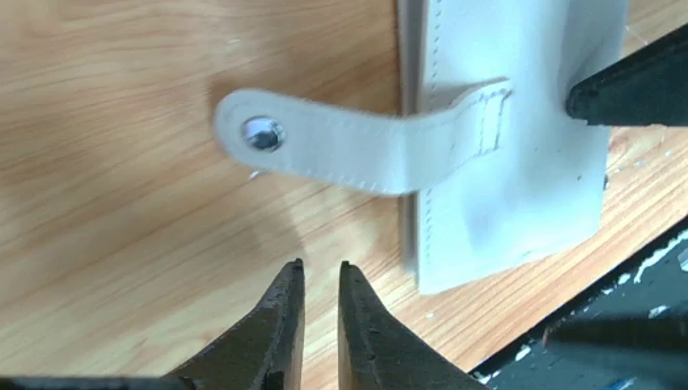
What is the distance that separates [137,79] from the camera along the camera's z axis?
124 mm

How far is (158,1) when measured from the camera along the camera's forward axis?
12.1 cm

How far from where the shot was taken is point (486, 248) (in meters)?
0.17

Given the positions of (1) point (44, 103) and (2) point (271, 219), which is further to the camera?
(2) point (271, 219)

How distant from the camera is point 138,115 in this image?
0.13 meters

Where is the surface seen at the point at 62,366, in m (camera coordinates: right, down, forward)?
(-0.071, 0.043, 0.139)

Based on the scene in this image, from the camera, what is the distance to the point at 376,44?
0.15m

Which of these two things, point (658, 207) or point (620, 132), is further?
point (658, 207)

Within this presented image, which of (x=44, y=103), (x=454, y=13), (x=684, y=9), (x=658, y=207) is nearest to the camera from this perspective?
(x=44, y=103)

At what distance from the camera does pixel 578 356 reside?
0.429 ft

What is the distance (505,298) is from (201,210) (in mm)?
124

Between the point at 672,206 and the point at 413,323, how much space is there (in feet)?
0.43

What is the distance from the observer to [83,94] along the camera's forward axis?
12.0 centimetres

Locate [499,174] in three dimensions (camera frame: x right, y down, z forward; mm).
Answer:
(45, -6, 166)

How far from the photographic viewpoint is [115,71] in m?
0.12

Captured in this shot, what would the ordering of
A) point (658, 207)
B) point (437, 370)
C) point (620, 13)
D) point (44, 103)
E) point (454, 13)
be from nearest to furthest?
point (437, 370)
point (44, 103)
point (454, 13)
point (620, 13)
point (658, 207)

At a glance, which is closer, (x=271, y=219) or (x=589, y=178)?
(x=271, y=219)

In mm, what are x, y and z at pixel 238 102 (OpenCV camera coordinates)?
(-25, -21, 132)

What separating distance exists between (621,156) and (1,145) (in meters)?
0.20

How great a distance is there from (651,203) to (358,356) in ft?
0.64

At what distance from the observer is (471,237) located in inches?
6.71

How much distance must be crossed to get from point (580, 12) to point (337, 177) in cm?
8.4

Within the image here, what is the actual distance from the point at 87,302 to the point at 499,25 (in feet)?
0.41
